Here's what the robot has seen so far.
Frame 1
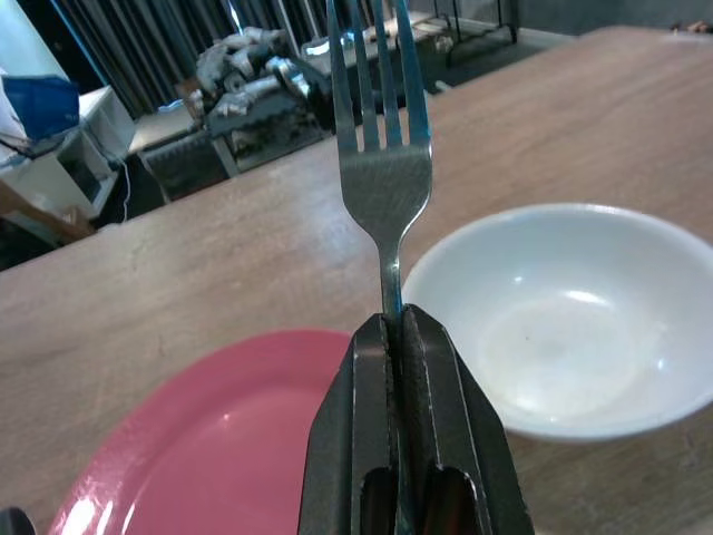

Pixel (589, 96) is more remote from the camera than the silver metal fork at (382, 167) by 36.7 cm.
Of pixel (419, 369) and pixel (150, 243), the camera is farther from pixel (150, 243).
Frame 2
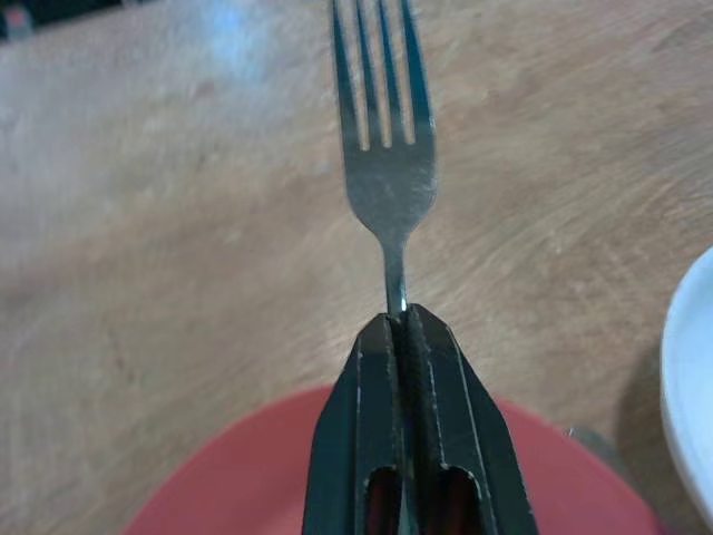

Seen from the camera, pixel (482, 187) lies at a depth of 24.1 cm.
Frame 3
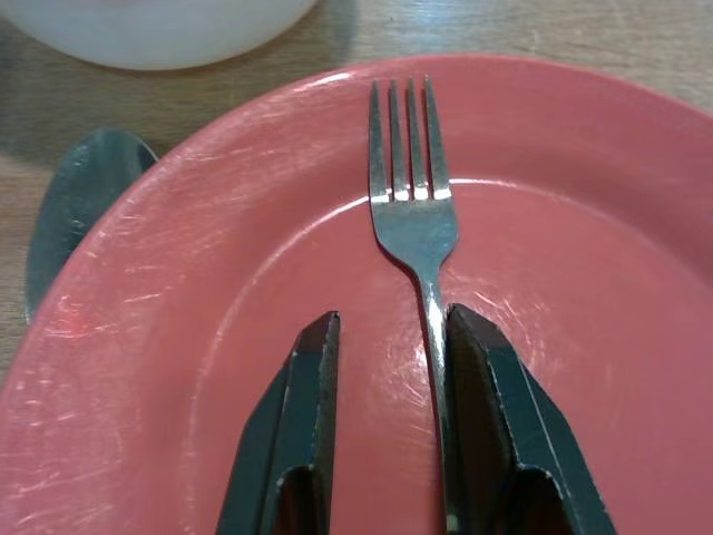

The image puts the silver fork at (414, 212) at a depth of 11.3 cm.
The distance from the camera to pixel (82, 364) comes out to 9.6 cm.
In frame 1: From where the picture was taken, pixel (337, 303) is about 33.8 cm away.
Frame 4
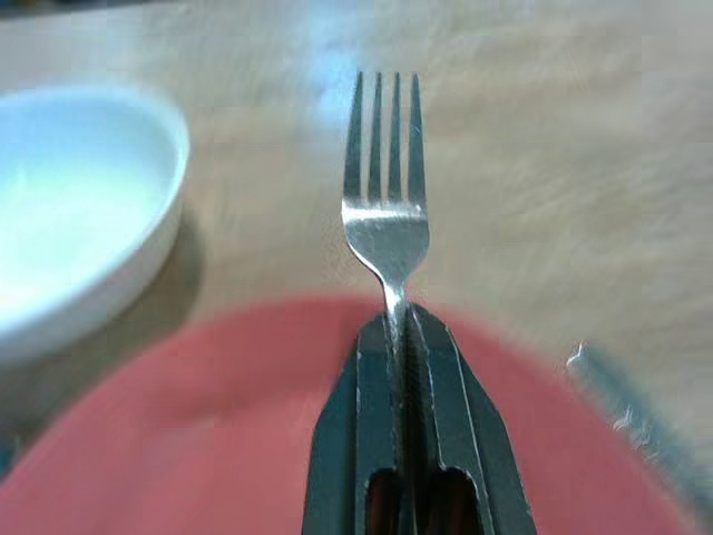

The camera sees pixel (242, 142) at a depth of 28.0 cm.
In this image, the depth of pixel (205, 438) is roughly 15.1 cm.
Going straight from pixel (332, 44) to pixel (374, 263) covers 29.9 cm.
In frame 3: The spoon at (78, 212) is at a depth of 11.5 cm.
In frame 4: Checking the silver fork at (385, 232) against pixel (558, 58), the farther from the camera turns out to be pixel (558, 58).
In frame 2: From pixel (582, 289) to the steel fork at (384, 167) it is 13.8 cm.
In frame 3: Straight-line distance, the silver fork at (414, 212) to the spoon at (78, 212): 8.6 cm.
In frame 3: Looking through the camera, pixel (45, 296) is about 9.8 cm away.
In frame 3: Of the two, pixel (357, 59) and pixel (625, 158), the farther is pixel (357, 59).
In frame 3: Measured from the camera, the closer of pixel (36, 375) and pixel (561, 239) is pixel (36, 375).
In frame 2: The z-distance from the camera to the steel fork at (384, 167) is 11.3 cm.
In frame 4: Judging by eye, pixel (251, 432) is 15.2 cm from the camera.
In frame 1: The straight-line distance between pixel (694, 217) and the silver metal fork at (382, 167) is 27.5 cm.
